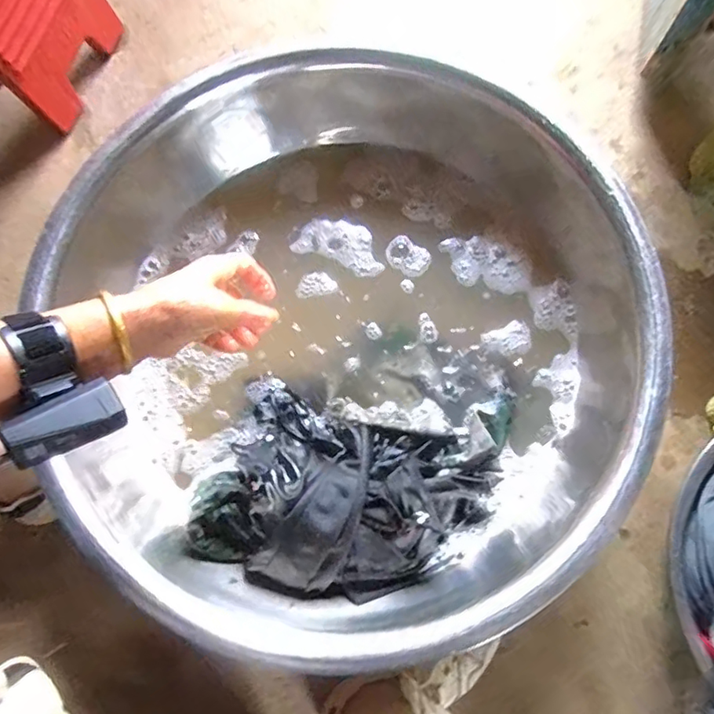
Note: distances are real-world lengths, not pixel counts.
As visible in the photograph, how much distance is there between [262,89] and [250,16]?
34.2 centimetres

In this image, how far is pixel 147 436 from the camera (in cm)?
65.9

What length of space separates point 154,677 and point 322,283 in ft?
1.70

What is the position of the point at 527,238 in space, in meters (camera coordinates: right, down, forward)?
(0.214, -0.149, 0.696)

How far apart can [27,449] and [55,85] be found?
671 millimetres

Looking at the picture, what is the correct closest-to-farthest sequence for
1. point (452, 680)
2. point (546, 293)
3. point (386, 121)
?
point (452, 680) → point (546, 293) → point (386, 121)

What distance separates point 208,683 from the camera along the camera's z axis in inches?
26.24

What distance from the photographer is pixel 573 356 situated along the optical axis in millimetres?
662

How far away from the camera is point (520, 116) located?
0.63 metres

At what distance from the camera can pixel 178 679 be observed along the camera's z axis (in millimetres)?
669

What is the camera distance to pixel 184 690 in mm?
665

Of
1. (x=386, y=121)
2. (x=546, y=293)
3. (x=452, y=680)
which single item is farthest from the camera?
(x=386, y=121)

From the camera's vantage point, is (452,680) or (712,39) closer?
(452,680)

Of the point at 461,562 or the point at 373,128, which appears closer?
the point at 461,562

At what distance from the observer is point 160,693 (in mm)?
663

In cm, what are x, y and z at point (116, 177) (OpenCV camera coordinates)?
(-27.5, -20.5, 63.5)

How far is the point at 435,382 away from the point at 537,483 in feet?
0.53

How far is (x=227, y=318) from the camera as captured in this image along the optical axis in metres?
0.43

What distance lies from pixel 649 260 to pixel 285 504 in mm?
453

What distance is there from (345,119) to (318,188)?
105 mm

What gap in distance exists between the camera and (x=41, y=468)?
522 mm

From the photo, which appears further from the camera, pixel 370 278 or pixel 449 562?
pixel 370 278

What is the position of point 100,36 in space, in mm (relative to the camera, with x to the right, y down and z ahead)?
(-384, -479, 829)
